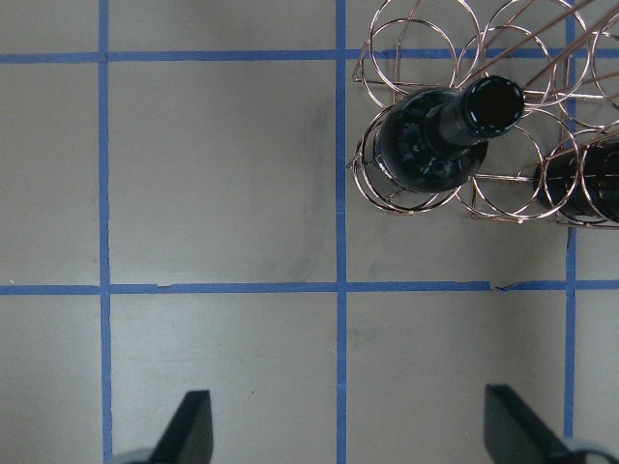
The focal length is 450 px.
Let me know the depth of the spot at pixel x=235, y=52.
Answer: It's 17.9 inches away.
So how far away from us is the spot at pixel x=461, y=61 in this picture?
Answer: The camera is 17.9 inches from the spot at pixel x=461, y=61.
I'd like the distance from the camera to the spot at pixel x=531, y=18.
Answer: Roughly 17.9 inches.
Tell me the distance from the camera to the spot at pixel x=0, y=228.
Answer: Its depth is about 18.1 inches.
